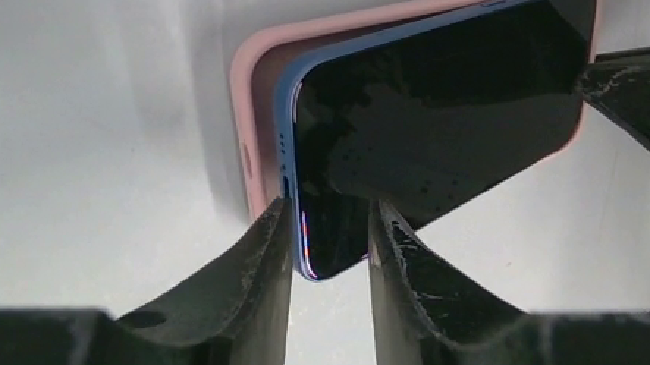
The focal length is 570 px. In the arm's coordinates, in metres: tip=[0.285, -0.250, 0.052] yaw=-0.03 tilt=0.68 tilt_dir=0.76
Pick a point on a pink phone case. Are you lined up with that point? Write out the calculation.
Pink phone case: at (247, 90)
Where the gripper would land if lowered vertically: (300, 180)
Offset right in the picture ≈ -0.008 m
Offset up in the picture ≈ 0.024 m
Picture right, in the arm's axes = (cos(yaw), sin(yaw)) = (cos(-0.03), sin(-0.03)) = (1.000, -0.030)
Picture up, in the arm's axes = (-sin(yaw), cos(yaw)) = (0.030, 1.000)
Move = offset right * picture right + offset up * picture up = -0.008 * (1.000, -0.030) + 0.024 * (0.030, 1.000) = (-0.007, 0.024) m
New position = tip + move = (0.285, -0.250) + (-0.007, 0.024) = (0.278, -0.226) m
Length of the move = sqrt((-0.007)^2 + 0.024^2) = 0.025 m
Lined up (within 0.02 m)? 0.025 >= 0.02, so no
